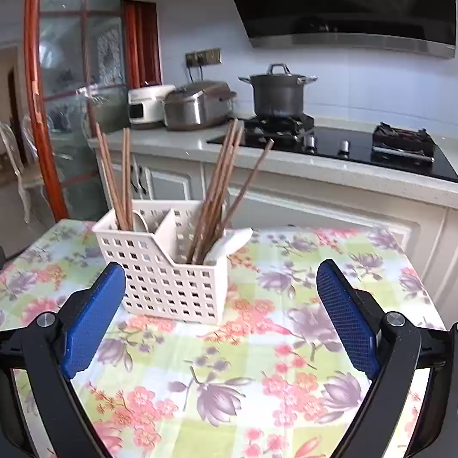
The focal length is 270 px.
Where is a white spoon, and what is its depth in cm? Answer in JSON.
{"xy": [233, 241], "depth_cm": 28.6}
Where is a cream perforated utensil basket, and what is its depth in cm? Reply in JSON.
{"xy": [163, 286], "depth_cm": 30.7}
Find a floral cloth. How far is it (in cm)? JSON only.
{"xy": [264, 390], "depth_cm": 23.4}
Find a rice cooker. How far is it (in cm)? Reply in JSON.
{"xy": [144, 99], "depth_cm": 125.4}
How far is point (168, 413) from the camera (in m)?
0.208
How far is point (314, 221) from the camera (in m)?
0.709
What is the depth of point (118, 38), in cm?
142.0
